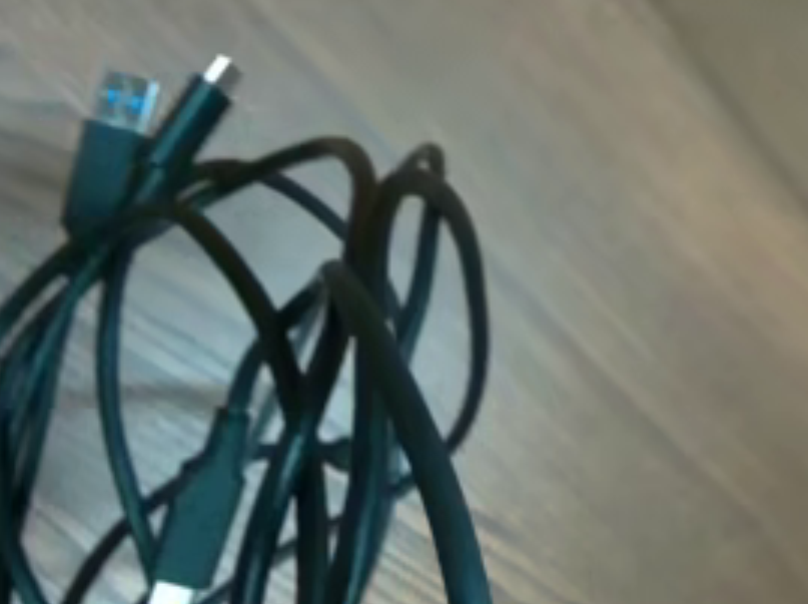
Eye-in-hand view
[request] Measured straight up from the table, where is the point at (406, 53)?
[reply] It's 0.0 cm up.
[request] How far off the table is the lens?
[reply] It's 42.2 cm up.
